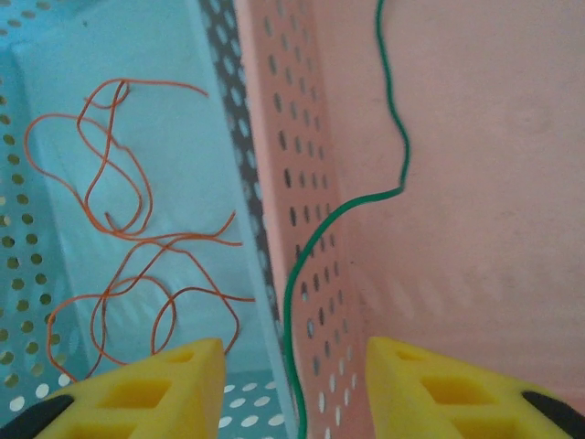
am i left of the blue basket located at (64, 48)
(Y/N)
N
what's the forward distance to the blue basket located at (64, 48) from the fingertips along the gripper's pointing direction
About 22.0 cm, forward only.
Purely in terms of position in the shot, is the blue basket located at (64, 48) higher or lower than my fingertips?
The blue basket located at (64, 48) is higher in the shot.
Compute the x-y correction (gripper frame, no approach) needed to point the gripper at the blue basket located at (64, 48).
The gripper should go 16.6 cm to the left and 7.1 cm up.
